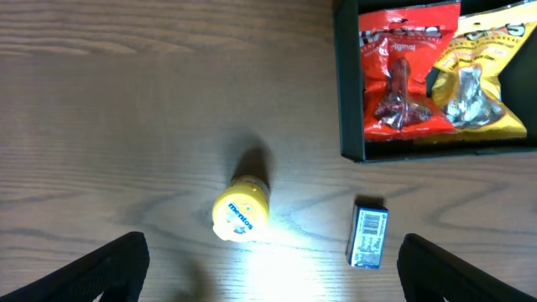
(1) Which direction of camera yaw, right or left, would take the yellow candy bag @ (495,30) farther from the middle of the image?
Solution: left
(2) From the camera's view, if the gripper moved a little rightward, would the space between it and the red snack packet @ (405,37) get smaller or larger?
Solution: smaller
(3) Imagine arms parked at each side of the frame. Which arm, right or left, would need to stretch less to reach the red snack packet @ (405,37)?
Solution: right
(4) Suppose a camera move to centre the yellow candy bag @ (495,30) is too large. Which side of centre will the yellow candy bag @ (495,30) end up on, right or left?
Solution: left
